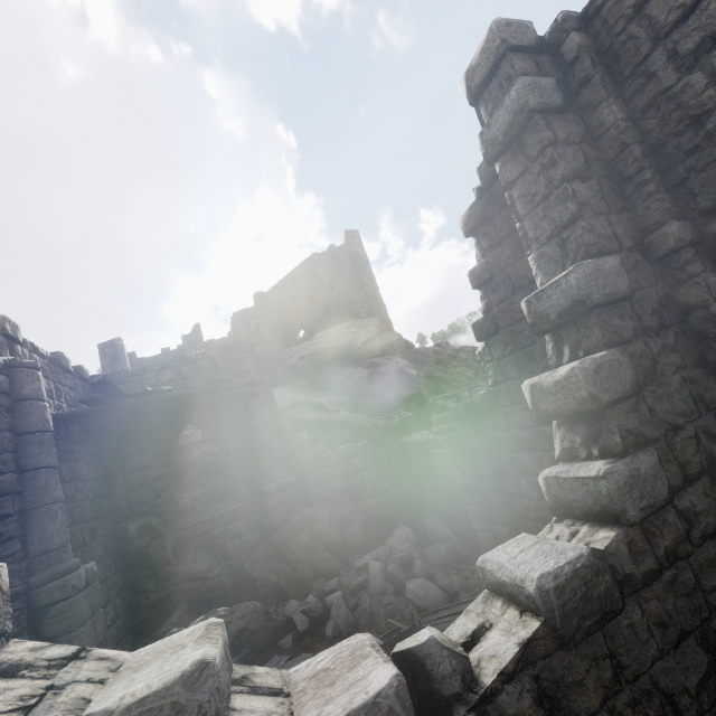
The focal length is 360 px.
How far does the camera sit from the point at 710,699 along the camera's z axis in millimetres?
2801

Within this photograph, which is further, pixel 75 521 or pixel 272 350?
pixel 272 350

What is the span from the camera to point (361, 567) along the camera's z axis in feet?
29.7

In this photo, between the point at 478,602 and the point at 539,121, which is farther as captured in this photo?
the point at 539,121

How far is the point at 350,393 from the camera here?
62.2 ft

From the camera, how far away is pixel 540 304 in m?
4.09

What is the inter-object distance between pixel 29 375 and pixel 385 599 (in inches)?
330

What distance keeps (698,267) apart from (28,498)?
972cm

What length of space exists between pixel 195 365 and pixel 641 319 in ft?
38.3

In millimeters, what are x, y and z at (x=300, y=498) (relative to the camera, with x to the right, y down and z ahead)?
(-1844, 4495, 11461)

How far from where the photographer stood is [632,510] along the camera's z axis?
9.93 feet

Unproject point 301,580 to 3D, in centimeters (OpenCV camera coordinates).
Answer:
(-157, 616, 993)

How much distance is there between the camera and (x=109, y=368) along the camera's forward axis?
21766 millimetres

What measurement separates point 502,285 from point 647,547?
15.3 feet

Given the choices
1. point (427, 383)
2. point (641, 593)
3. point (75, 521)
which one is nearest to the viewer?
point (641, 593)

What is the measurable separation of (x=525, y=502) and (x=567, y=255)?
5454 millimetres

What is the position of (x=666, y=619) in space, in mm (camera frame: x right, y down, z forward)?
(2485, 2106, 2887)

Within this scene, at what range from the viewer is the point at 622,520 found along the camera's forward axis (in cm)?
303

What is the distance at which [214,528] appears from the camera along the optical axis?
10719 mm

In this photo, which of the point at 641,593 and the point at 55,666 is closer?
the point at 55,666

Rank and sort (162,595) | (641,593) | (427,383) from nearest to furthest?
(641,593) < (162,595) < (427,383)

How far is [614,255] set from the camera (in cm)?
383

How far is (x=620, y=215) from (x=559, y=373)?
2177 mm
